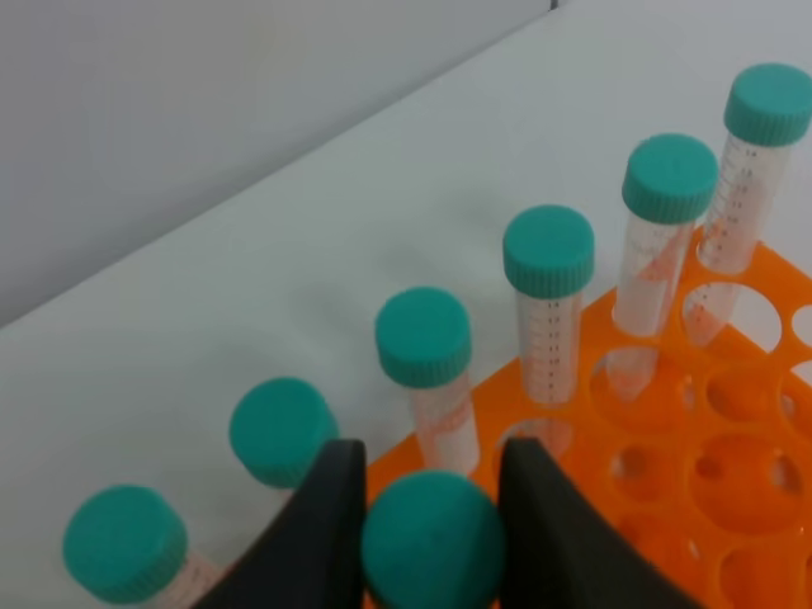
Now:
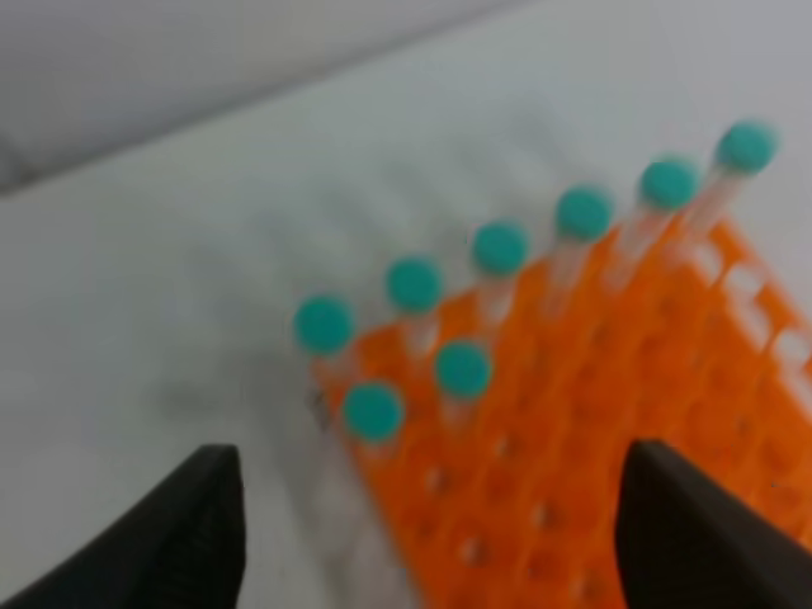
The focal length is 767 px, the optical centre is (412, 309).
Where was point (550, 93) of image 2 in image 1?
[483, 217]
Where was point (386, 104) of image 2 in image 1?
[281, 273]
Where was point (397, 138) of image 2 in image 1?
[300, 309]
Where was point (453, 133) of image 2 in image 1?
[371, 288]
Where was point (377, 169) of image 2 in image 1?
[277, 351]
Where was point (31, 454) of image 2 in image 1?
out of view
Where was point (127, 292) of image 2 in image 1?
out of view
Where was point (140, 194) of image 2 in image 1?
out of view
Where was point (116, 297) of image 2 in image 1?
out of view
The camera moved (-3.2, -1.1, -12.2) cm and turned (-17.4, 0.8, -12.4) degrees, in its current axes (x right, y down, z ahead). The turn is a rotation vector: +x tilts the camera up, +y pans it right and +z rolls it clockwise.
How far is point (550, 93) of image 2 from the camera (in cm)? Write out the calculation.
Match in image 1: (483, 217)
Lens distortion: small
Without the rotation = (483, 217) rotated by (17.4, -0.8, 12.4) degrees = (524, -15)
Parallax in y = -15 - 93 = -108 px
Pixels from centre = -15 - 309 = -324 px
Depth = (focal length * move down - pixels from centre * move ahead) / parallax = (767 * (-1.1) - (-324) * (-12.2)) / (-108) = (-843.7 - 3952.8) / (-108) = -4796.5 / (-108) = 44.4 cm
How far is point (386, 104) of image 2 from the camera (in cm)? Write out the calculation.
Match in image 1: (281, 273)
Lens distortion: small
Without the rotation = (281, 273) rotated by (17.4, -0.8, 12.4) degrees = (299, -2)
Parallax in y = -2 - 104 = -106 px
Pixels from centre = -2 - 309 = -311 px
Depth = (focal length * move down - pixels from centre * move ahead) / parallax = (767 * (-1.1) - (-311) * (-12.2)) / (-106) = (-843.7 - 3794.2) / (-106) = -4637.9 / (-106) = 43.8 cm
